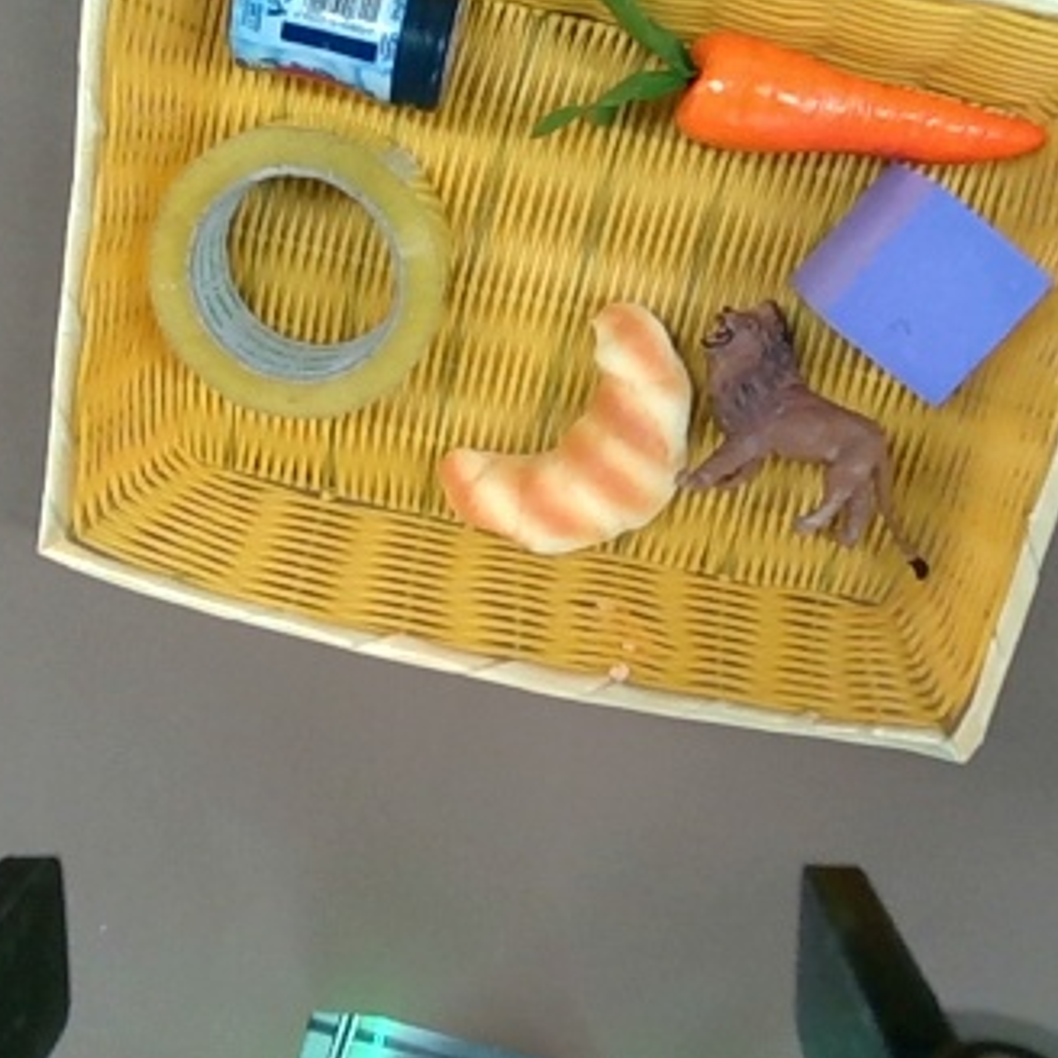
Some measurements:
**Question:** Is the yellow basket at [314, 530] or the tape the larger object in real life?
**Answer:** yellow basket

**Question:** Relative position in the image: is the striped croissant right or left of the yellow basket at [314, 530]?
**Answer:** right

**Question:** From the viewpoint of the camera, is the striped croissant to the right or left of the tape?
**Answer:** right

